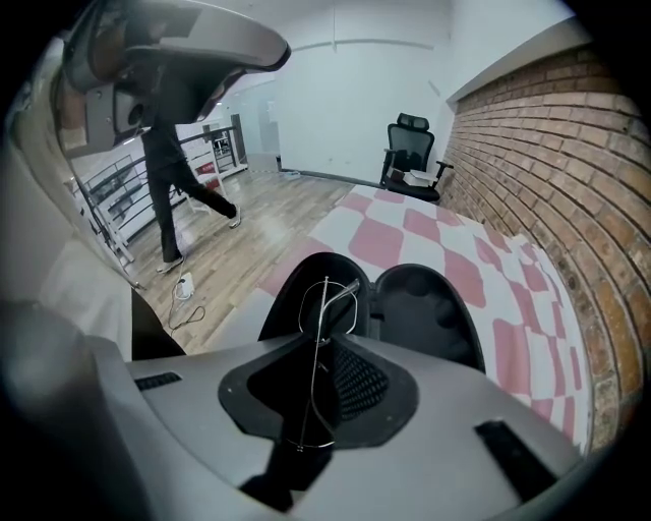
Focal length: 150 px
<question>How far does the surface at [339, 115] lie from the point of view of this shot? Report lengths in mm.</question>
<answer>About 1751 mm from the camera.</answer>
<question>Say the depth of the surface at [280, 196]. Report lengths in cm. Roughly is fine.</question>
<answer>Its depth is about 200 cm.</answer>
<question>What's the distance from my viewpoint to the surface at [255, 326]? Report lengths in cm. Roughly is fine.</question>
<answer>Depth: 12 cm.</answer>
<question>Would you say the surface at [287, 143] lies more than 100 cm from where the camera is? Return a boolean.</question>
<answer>True</answer>
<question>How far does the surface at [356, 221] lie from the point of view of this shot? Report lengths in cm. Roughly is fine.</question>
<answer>Maybe 23 cm.</answer>
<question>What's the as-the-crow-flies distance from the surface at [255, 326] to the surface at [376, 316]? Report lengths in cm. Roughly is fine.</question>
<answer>Best guess: 11 cm.</answer>
